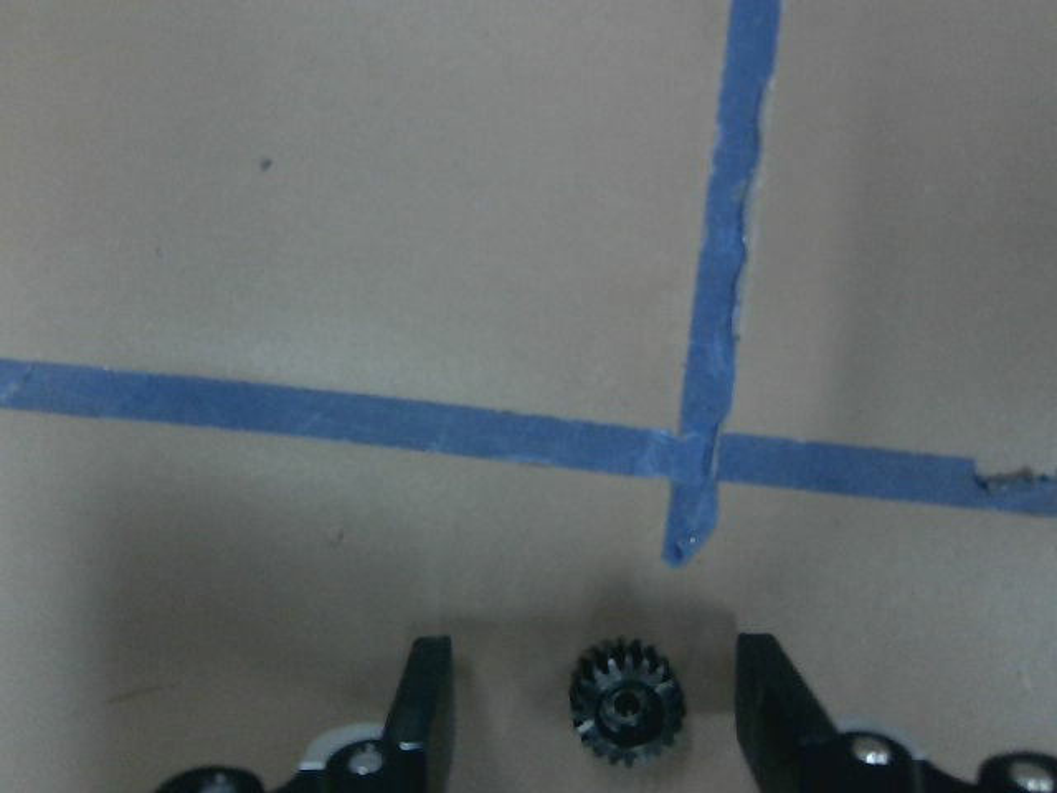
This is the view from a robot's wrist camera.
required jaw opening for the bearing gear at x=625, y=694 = 2.2 centimeters
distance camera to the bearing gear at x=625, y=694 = 15.1 centimeters
